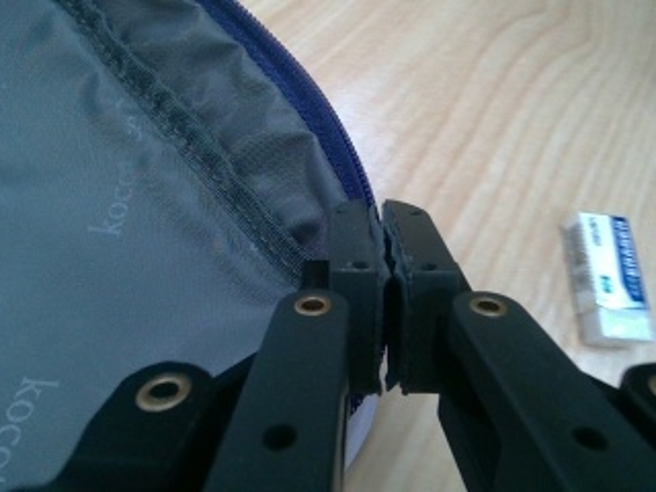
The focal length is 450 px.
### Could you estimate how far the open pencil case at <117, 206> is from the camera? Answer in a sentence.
The z-distance from the camera to the open pencil case at <117, 206> is 13.6 cm.

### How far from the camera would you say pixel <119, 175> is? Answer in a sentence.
The camera sees pixel <119, 175> at a depth of 14.2 cm.

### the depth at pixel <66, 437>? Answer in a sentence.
Along the camera's viewing axis, pixel <66, 437> is 10.5 cm out.

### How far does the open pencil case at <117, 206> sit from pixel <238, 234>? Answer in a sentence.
The distance of pixel <238, 234> from the open pencil case at <117, 206> is about 3.7 cm.

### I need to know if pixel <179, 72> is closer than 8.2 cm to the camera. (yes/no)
No

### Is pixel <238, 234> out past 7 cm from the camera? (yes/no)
Yes

